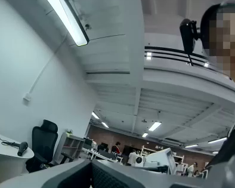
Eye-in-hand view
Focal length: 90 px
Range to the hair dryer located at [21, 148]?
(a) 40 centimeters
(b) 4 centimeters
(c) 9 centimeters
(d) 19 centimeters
a
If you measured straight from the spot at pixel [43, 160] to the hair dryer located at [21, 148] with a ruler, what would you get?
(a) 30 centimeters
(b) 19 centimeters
a
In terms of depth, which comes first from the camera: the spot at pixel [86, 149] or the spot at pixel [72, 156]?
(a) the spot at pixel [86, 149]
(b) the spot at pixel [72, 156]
b
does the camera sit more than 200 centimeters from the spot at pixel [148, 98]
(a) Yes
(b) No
a
